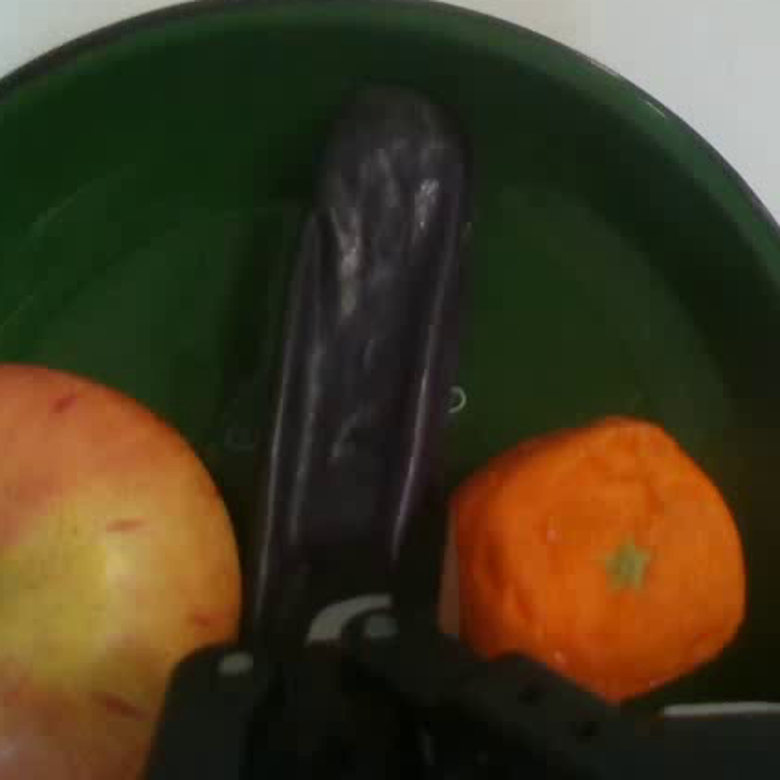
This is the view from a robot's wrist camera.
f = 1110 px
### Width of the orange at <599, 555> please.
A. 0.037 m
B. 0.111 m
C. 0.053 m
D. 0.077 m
C

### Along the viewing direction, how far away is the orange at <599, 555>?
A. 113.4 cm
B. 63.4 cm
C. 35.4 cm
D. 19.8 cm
D

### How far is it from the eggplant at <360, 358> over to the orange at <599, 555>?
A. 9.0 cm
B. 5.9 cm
B

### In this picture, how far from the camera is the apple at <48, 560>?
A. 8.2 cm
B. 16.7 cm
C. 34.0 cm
B

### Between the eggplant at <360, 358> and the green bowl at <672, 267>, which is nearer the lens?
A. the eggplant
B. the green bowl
A

